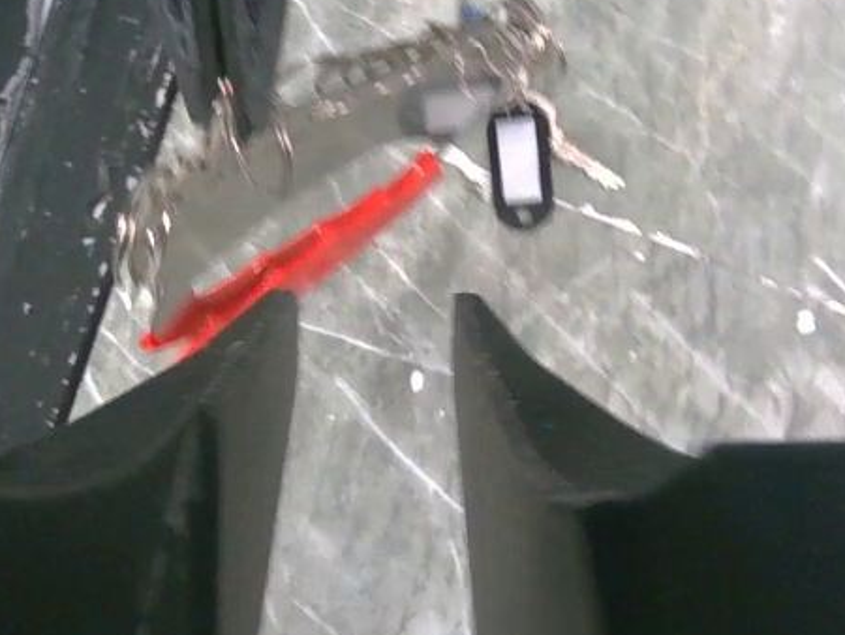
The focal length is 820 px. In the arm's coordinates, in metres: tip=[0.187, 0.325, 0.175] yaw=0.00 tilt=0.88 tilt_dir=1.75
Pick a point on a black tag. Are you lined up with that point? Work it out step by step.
Black tag: pixel (517, 170)
Spot straight below the gripper: (477, 252)
Offset right in the image ~ 0.015 m
Offset up in the image ~ 0.031 m
Image right, in the arm's axes = (cos(yaw), sin(yaw)) = (cos(0.00), sin(0.00)) = (1.000, 0.000)
Image up, in the arm's axes = (-sin(yaw), cos(yaw)) = (0.000, 1.000)
Move = offset right * image right + offset up * image up = 0.015 * (1.000, 0.000) + 0.031 * (0.000, 1.000) = (0.015, 0.031) m
New position = tip + move = (0.187, 0.325) + (0.015, 0.031) = (0.202, 0.356) m
Length of the move = sqrt(0.015**2 + 0.031**2) = 0.034 m
Lined up (within 0.02 m)? 0.034 >= 0.02, so no
